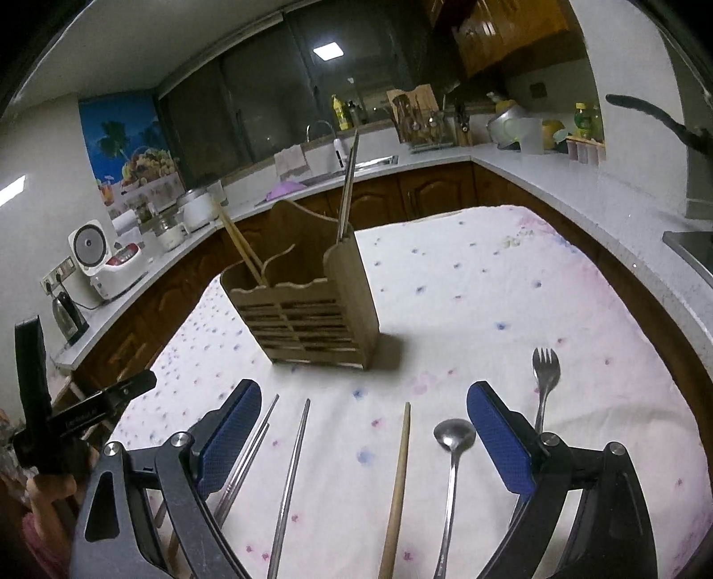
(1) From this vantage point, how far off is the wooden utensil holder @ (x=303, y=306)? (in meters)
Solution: ~0.27 m
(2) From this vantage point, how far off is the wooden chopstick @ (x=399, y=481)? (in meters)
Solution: ~0.18 m
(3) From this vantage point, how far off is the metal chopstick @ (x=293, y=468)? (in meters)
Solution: ~0.22 m
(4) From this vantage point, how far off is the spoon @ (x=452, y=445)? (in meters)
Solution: ~0.20 m
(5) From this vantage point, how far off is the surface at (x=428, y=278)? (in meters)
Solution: ~0.40 m
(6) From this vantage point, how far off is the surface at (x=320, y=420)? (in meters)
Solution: ~0.26 m
